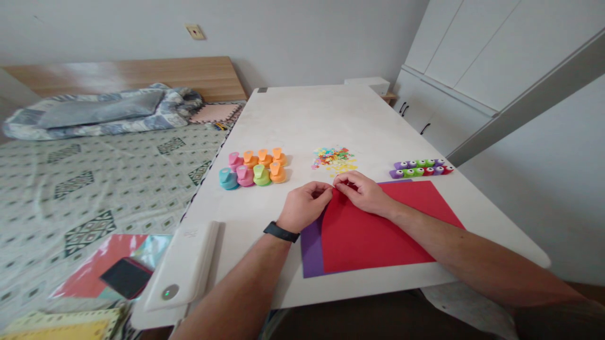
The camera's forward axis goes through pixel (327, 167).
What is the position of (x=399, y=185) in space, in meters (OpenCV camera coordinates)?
(0.185, 0.061, 0.378)

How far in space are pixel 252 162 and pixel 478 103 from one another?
115.3 centimetres

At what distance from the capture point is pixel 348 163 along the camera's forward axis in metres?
0.443

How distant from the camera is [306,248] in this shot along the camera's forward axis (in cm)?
28.4

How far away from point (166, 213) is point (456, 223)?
1086mm

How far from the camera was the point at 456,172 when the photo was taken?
0.417 metres

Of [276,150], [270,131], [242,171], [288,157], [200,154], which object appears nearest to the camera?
[242,171]

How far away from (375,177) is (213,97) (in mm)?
1860

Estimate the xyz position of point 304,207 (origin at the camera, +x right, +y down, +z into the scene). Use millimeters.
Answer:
(-42, 91, 258)

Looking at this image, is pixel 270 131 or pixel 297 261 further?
pixel 270 131

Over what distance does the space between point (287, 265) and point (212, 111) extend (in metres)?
1.519

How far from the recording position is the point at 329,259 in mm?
267

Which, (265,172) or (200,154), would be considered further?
(200,154)

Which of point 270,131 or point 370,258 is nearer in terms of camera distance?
point 370,258

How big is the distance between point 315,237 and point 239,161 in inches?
13.04

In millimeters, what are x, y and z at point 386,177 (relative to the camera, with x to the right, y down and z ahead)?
(162, 34, 406)

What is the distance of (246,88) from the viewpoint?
1.253 m

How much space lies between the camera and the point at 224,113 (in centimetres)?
116.4

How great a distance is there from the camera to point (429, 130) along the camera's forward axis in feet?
3.742

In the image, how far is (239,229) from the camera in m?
0.316

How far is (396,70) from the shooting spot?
1336 millimetres

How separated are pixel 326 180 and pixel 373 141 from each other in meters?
0.262

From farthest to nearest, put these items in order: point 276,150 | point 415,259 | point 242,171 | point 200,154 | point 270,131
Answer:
point 200,154 > point 270,131 > point 276,150 > point 242,171 > point 415,259
